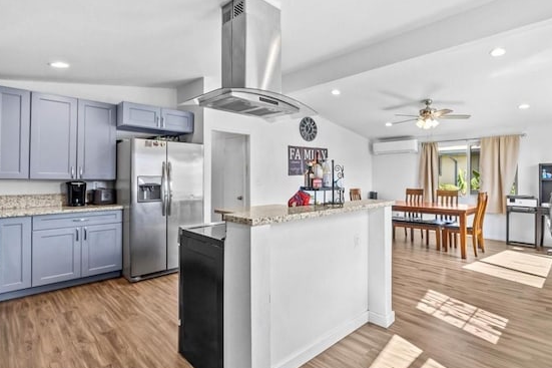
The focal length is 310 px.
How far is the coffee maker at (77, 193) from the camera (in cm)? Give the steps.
Endpoints: (76, 180), (76, 206)
True size ≈ 30.9 cm
Size in the image = 206 − 180 = 26 px
Depth = focal length × true size ÷ size in the image = 310 × 30.9 ÷ 26 = 368.4 cm
